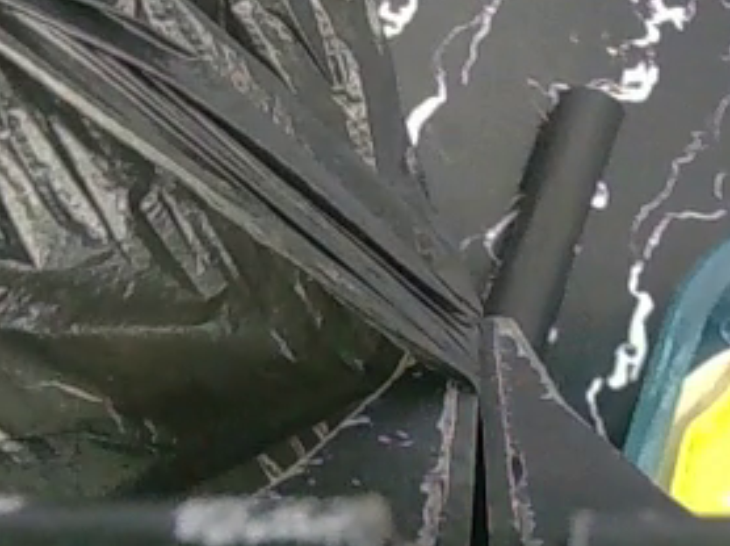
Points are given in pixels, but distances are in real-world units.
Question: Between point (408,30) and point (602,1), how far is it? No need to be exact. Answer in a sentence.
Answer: The vector from point (602,1) to point (408,30) has a length of 5 inches.

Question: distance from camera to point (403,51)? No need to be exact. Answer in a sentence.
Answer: Relative to the camera, point (403,51) sits at a depth of 21 inches.

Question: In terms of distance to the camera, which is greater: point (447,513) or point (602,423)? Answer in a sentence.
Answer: Of point (447,513) and point (602,423), the camera is farther from point (602,423).

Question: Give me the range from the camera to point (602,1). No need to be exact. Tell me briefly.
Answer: The camera is separated from point (602,1) by 22 inches.

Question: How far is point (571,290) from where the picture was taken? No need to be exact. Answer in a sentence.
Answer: From where the picture was taken, point (571,290) is about 20 inches away.

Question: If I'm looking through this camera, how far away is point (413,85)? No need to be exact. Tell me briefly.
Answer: Point (413,85) has a depth from the camera of 21 inches.

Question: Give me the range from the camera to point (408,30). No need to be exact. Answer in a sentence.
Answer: From where the picture was taken, point (408,30) is about 21 inches away.

